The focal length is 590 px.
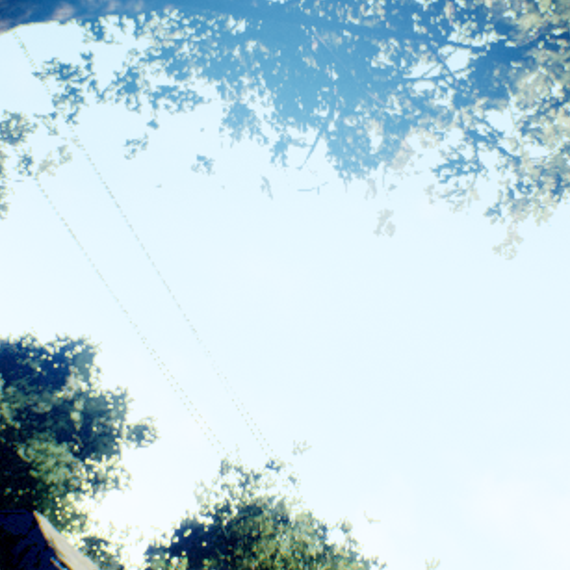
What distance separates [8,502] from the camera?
68.3m

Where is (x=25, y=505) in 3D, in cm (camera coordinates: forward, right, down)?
(6913, -2813, 2325)

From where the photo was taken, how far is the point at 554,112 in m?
9.54

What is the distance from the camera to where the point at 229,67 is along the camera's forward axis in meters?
14.5

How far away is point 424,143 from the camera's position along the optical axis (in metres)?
13.4

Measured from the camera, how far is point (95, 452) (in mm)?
75048

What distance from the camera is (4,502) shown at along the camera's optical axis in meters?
72.5

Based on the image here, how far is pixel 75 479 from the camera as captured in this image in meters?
68.7

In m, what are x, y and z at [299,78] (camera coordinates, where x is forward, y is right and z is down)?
(10.44, 0.29, -3.83)

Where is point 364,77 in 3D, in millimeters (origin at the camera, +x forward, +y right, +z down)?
(10855, 1534, -4029)

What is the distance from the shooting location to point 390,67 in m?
11.1

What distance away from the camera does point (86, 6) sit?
18.8 feet
